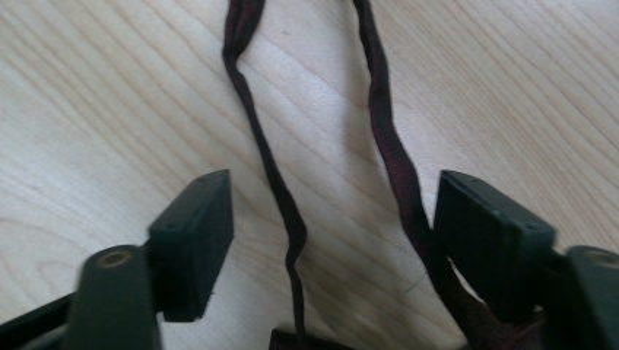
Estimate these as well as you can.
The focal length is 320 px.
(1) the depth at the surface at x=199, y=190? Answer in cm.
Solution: ~8.0 cm
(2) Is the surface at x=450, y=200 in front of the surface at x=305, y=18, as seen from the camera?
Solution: yes
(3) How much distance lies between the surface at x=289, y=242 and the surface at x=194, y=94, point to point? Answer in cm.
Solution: ~6.3 cm
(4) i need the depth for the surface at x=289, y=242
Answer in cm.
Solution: ~11.7 cm
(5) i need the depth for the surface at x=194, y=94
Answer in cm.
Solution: ~11.3 cm
